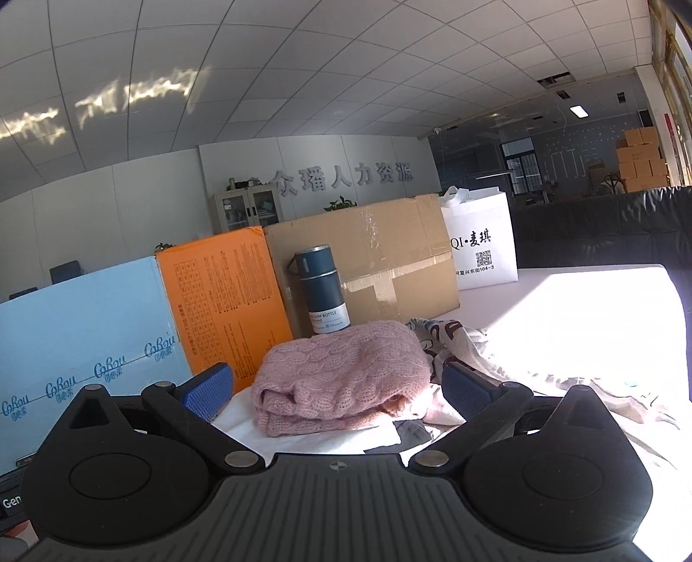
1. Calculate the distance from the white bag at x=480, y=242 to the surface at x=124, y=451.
Around 89.5 cm, point to point.
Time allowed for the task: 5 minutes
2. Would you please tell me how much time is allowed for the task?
The time allowed for the task is 5 minutes.
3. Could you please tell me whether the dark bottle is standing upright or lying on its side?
Standing upright
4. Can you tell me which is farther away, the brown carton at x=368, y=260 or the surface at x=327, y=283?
The brown carton at x=368, y=260 is further.
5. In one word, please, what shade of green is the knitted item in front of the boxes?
Pink
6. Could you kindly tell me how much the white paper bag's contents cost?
I'm sorry, but I can't tell the cost of the bag's contents from the photo.
